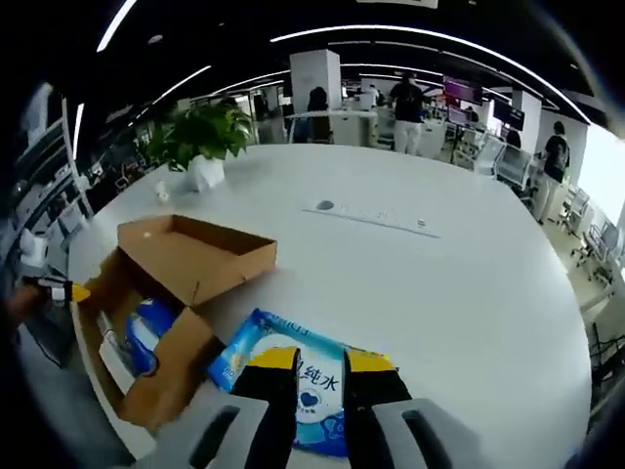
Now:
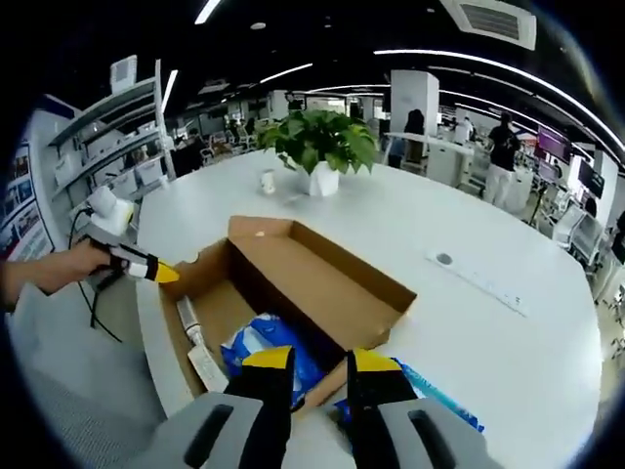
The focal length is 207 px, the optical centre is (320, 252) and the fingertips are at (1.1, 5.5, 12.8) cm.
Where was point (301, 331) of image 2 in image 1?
[172, 304]
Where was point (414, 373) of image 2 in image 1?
[278, 320]
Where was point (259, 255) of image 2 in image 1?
[141, 252]
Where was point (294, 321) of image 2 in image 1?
[167, 299]
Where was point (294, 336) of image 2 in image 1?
[168, 310]
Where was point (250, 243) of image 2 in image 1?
[138, 245]
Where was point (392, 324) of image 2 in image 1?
[246, 275]
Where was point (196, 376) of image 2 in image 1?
[109, 376]
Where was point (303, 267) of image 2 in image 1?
[178, 250]
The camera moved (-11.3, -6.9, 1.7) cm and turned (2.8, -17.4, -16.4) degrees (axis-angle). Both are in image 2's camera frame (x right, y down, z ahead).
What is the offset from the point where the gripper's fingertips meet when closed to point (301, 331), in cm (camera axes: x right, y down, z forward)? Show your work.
Match in image 1: (172, 304)
Lens distortion: too large to triangulate
Depth by eye ≈ 23.6 cm
Right of the camera ≈ -2.3 cm
Down from the camera ≈ 9.6 cm
From the fingertips = (right, down, depth) - fingertips = (-2.3, 9.6, 23.6) - (1.1, 5.5, 12.8) = (-3.4, 4.1, 10.8) cm
Would the fingertips close on that exact spot? no
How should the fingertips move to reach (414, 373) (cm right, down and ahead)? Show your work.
Match in image 1: (278, 320)
Lens distortion: too large to triangulate
Depth by eye ≈ 19.7 cm
Right of the camera ≈ 11.2 cm
Down from the camera ≈ 14.5 cm
From the fingertips = (right, down, depth) - fingertips = (11.2, 14.5, 19.7) - (1.1, 5.5, 12.8) = (10.1, 9.0, 6.9) cm
Would the fingertips close on that exact spot? no
